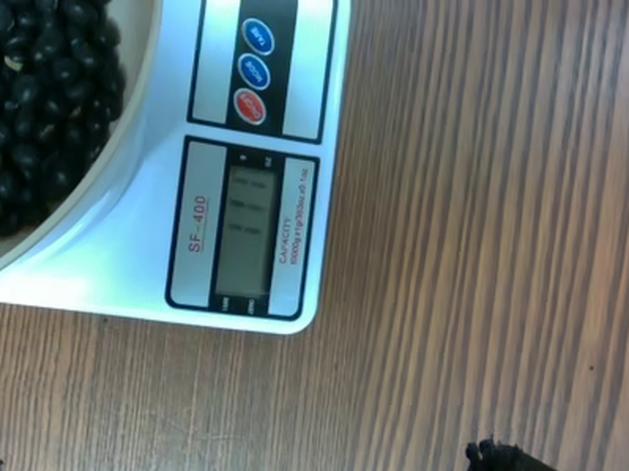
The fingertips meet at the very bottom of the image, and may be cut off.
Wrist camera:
What's the left-right and up-down distance between where the gripper is pointing and the display? Use a full sentence.
To line the gripper up with the display, it should move 0.1 centimeters to the right and 0.3 centimeters up.
How far in front of the end effector tip, along its axis, is the display? Use a full sentence.
To be level with the display, the gripper must still advance 12.3 centimeters.
Looking at this frame, how far are the fingertips from the scale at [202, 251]? Use a full sentence.
The separation between the fingertips and the scale measures 11.8 centimeters.
